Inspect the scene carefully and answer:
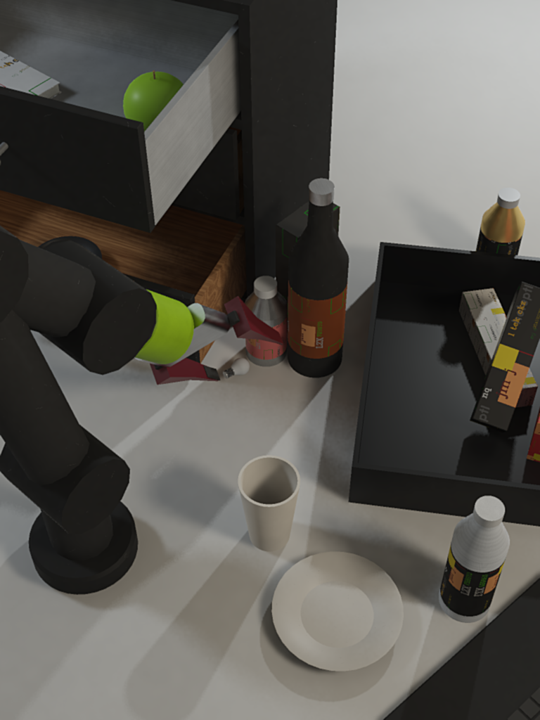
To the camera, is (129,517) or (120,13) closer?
(129,517)

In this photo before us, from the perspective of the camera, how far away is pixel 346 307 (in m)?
1.494

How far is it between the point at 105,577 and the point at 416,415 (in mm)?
458

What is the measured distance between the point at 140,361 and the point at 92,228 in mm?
276

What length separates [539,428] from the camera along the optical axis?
1260 mm

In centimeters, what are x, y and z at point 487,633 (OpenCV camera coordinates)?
(24.2, 30.3, 114.1)

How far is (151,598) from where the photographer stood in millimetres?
1185

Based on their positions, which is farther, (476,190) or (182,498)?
(476,190)

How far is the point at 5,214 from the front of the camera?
160.9 cm

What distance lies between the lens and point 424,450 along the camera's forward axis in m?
1.319

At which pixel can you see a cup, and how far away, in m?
[268,489], 1.218 m

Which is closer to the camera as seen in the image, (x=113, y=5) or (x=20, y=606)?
(x=20, y=606)

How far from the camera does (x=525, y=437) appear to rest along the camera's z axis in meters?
1.332

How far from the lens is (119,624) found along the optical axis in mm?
1164

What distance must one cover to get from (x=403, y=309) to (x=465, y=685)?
572 mm

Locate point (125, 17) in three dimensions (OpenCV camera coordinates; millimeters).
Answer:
(-184, -436, 1307)

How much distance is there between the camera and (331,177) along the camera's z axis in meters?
1.693

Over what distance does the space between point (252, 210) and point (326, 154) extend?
0.299m
